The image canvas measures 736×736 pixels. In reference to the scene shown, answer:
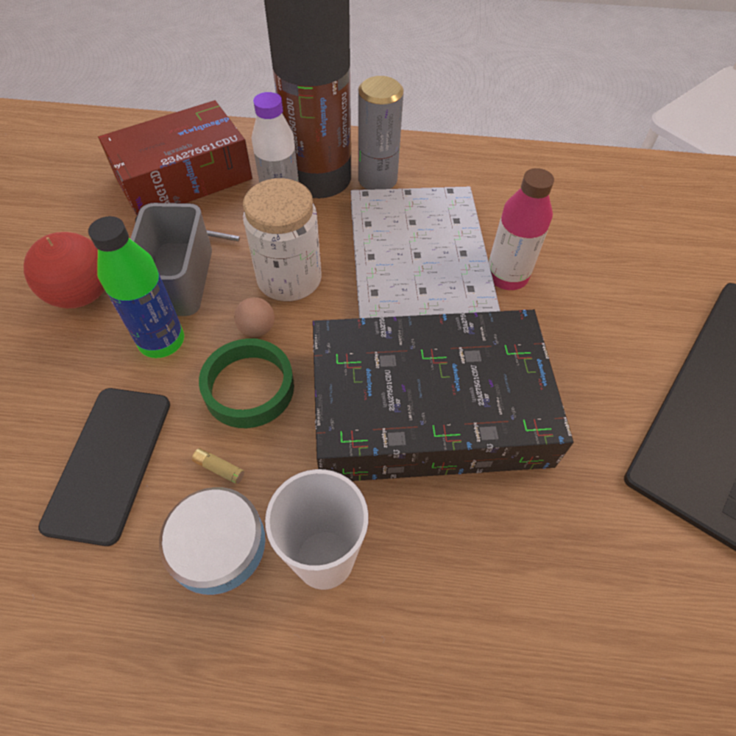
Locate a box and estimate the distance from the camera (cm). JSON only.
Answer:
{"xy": [178, 157], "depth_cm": 70.2}

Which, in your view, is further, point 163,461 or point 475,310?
point 475,310

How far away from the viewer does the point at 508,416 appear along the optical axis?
520mm

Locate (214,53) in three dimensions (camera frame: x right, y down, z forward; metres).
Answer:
(-0.662, -1.356, 2.485)

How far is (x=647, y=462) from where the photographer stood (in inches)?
21.59

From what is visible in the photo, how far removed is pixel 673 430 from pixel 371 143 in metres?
0.466

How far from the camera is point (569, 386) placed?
1.990 ft

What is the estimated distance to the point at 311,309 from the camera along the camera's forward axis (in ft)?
2.155

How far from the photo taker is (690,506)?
0.525m

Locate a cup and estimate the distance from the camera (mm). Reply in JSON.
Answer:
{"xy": [318, 526], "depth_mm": 505}

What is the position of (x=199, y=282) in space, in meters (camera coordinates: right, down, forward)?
(-0.191, -0.097, 0.653)

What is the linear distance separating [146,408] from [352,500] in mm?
257

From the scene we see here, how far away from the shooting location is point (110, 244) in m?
0.491

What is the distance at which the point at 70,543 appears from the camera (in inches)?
20.12

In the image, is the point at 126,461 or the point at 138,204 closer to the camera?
the point at 126,461

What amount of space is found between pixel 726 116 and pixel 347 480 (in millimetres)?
1642

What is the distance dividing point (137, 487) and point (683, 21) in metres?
3.235

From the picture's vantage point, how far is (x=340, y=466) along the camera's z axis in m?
0.513

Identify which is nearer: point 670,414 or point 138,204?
point 670,414
